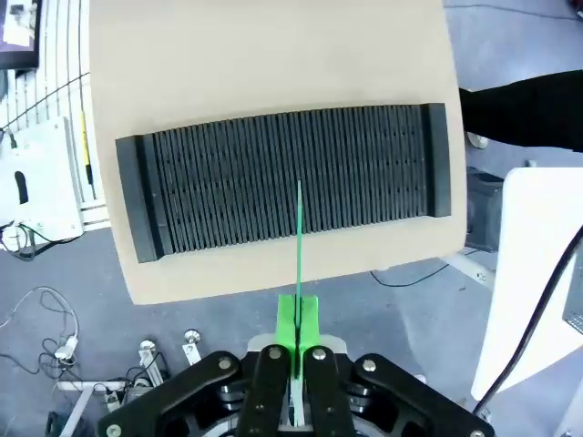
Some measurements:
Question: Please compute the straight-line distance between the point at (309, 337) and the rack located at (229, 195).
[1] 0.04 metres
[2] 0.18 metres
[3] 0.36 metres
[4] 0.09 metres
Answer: 3

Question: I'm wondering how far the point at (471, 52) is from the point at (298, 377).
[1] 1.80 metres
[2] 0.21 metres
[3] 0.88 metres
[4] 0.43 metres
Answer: 1

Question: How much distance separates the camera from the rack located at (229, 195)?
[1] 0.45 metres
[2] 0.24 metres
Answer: 1

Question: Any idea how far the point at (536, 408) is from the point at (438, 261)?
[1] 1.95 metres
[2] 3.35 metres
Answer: 1

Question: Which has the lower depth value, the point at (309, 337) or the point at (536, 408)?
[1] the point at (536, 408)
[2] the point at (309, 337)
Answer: 2

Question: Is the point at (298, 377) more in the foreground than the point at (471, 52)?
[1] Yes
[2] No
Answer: 1

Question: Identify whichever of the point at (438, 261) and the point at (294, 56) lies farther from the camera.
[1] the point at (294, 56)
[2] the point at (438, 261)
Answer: 2

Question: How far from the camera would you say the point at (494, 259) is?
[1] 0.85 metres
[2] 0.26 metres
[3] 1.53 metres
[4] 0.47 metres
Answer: 3

